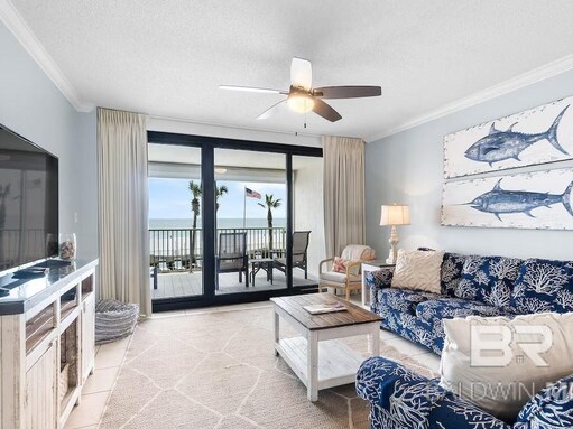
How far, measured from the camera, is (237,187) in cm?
509

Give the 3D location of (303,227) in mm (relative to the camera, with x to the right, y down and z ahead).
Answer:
(313, 238, 5744)

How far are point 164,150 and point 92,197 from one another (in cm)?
118

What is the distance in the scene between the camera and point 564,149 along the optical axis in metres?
2.62

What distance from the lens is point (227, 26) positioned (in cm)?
224

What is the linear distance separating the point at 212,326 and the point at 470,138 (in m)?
3.61

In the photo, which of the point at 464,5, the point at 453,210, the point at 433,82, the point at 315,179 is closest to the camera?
the point at 464,5

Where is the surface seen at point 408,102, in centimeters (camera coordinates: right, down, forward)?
(143, -131, 366)

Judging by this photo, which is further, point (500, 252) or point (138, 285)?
point (138, 285)

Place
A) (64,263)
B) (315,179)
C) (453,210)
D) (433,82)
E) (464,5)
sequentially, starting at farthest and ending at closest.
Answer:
(315,179), (453,210), (433,82), (64,263), (464,5)

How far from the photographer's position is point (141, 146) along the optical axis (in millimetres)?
4143

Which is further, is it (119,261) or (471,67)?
(119,261)

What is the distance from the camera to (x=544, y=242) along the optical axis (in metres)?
2.83

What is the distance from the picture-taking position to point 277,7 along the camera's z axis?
2.02 m

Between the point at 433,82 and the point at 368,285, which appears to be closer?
the point at 433,82

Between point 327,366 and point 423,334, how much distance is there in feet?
3.27

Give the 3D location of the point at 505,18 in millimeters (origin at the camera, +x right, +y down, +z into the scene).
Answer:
(1467, -1315, 2068)

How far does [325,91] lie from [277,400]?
90.1 inches

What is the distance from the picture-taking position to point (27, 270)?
2.11 meters

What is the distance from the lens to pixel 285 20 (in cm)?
215

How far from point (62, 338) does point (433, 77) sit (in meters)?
3.69

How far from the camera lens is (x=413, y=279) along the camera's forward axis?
11.1 ft

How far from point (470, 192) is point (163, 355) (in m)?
3.55
